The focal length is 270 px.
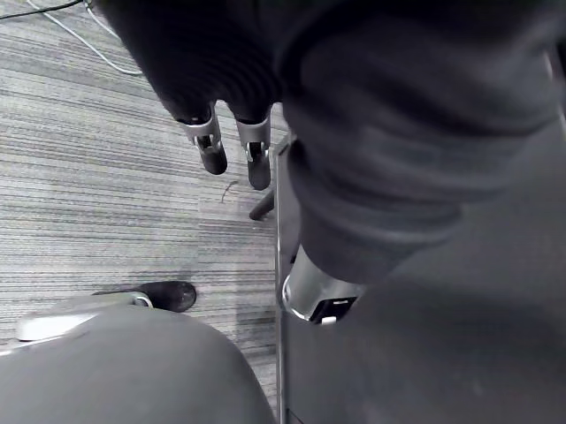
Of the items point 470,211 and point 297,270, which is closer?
point 297,270

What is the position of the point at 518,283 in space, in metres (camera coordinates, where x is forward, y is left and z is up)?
(0.137, -0.118, -0.032)

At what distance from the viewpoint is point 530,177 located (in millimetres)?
135

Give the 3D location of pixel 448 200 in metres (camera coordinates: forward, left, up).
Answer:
(0.062, -0.037, 0.005)

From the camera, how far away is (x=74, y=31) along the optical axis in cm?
55.6

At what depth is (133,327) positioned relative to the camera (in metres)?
0.136

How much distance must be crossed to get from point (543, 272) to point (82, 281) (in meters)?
0.628

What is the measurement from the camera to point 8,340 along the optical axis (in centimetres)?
44.0

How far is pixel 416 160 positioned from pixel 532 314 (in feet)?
0.445

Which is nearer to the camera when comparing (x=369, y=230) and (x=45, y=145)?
(x=369, y=230)

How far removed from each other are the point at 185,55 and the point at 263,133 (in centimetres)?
8.6

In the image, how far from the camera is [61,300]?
47.8 centimetres

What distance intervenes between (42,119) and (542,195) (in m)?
0.727

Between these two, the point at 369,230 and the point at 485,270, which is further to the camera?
the point at 485,270

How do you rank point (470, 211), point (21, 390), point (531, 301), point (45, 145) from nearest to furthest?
point (21, 390)
point (531, 301)
point (470, 211)
point (45, 145)

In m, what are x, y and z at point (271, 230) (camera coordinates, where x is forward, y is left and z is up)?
(0.673, 0.047, -0.024)

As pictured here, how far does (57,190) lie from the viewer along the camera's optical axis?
50.1cm

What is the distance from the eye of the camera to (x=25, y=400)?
9.4 cm

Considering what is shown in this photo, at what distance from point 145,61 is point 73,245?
56.4 cm

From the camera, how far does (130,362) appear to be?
0.114 meters

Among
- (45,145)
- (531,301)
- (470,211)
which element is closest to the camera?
(531,301)

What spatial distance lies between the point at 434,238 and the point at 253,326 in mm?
605

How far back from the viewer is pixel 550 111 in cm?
5.0
